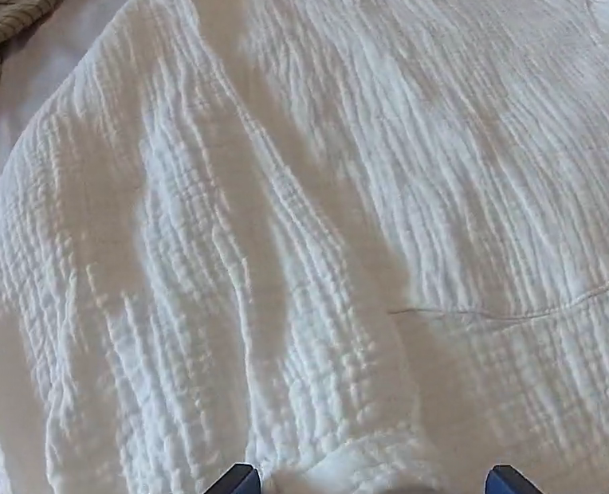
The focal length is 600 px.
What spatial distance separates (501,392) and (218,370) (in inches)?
3.87

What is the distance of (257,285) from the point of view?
214mm

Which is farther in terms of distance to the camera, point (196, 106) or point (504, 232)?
point (196, 106)

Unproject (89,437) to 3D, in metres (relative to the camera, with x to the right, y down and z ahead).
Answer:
(-0.074, 0.061, 0.182)

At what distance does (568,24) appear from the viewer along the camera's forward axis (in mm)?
380

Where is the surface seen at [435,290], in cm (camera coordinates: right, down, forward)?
(5.1, 1.7, 22.5)

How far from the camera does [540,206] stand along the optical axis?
0.254m

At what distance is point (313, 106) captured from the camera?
0.307 m

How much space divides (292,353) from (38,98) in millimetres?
260

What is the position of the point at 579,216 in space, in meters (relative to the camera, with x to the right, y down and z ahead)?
(0.125, -0.017, 0.250)

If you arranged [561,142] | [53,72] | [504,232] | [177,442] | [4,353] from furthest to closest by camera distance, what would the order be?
[53,72]
[561,142]
[504,232]
[4,353]
[177,442]

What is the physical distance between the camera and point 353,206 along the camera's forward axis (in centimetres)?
25.6

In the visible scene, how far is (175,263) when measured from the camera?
22.4cm

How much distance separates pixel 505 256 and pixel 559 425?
0.078 metres

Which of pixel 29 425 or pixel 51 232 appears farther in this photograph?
pixel 51 232

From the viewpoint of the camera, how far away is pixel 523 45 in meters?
0.355

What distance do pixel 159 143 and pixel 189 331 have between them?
0.366 feet

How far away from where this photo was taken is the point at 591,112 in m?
0.304

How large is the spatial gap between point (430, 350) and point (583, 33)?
0.971 ft

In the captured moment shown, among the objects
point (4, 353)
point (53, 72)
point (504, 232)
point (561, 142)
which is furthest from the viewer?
point (53, 72)

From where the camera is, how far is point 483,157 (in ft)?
0.909

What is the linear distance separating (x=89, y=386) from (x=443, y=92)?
0.235 m

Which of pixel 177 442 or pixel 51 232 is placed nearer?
pixel 177 442
